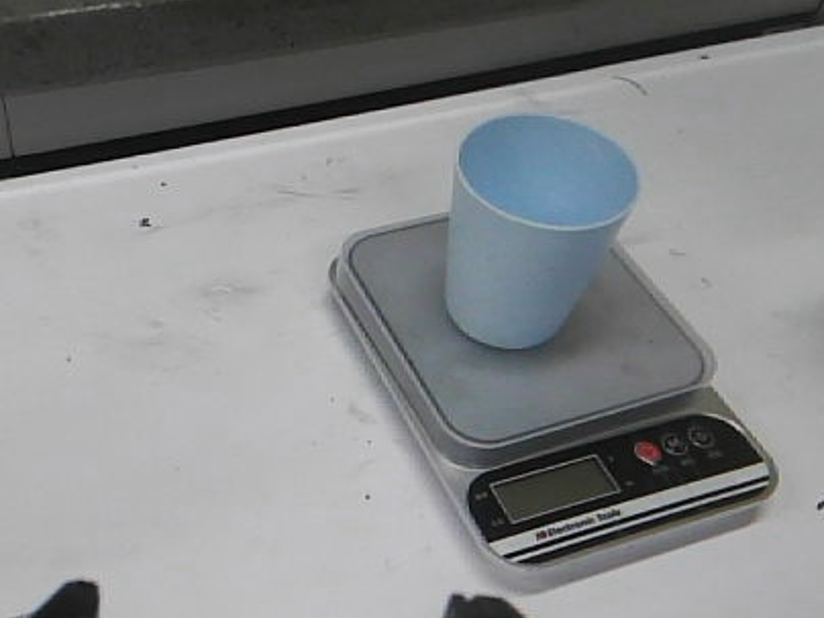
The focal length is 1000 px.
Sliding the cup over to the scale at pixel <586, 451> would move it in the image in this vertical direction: down.
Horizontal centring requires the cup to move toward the left.
